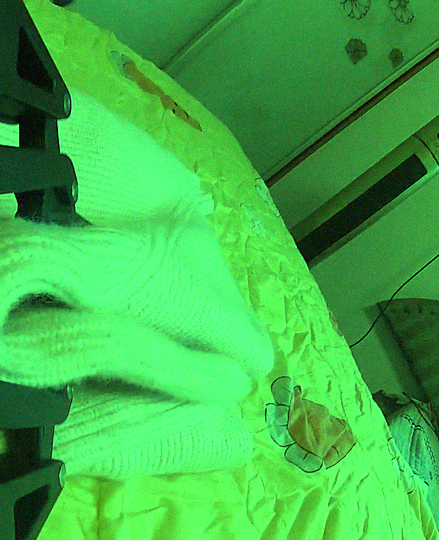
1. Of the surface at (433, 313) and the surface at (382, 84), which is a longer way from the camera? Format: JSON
{"value": "surface at (382, 84)"}
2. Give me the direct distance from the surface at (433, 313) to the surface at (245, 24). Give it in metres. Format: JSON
{"value_m": 1.129}
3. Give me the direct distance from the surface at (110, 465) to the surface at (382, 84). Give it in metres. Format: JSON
{"value_m": 1.770}
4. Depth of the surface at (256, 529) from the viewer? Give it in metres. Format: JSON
{"value_m": 0.222}
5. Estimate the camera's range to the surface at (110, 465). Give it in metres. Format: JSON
{"value_m": 0.124}
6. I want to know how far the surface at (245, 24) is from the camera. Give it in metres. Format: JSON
{"value_m": 1.052}
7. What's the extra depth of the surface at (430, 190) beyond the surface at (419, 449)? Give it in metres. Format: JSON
{"value_m": 0.568}
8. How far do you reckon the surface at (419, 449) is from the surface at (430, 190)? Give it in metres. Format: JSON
{"value_m": 0.976}
